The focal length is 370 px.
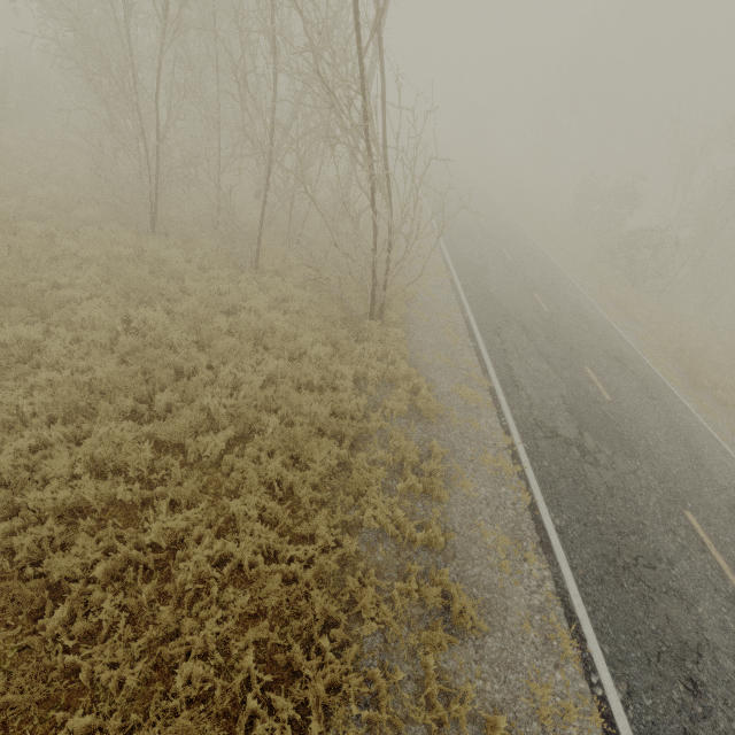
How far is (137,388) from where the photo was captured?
677cm

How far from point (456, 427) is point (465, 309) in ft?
19.3

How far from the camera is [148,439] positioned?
21.2 feet

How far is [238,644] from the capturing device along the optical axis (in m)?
4.50

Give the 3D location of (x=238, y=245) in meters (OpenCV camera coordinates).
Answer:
(-4.11, -3.89, 11.69)

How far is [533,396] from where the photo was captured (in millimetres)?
9961

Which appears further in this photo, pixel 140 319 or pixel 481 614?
pixel 140 319

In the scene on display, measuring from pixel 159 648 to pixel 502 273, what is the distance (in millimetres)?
16690

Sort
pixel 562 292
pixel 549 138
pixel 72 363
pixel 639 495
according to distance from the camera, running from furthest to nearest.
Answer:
pixel 549 138, pixel 562 292, pixel 639 495, pixel 72 363

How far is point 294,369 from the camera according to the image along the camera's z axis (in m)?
7.83

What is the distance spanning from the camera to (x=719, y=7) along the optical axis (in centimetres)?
3109

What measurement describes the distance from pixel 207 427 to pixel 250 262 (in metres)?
6.32

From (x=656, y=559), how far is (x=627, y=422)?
13.9 ft

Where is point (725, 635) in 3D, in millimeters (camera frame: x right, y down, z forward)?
(5932, 4447, 6094)

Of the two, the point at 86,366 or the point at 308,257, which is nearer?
the point at 86,366

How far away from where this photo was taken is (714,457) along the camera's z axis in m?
10.1

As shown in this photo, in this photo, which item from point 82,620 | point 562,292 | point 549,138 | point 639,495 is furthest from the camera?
point 549,138

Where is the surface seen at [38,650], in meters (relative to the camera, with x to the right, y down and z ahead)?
(-3.46, 2.97, 3.86)

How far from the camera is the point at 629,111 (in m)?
34.9

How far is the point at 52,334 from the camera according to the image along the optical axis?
6.97 meters

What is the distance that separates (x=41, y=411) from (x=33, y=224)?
284 inches

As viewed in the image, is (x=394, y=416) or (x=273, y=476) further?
(x=394, y=416)
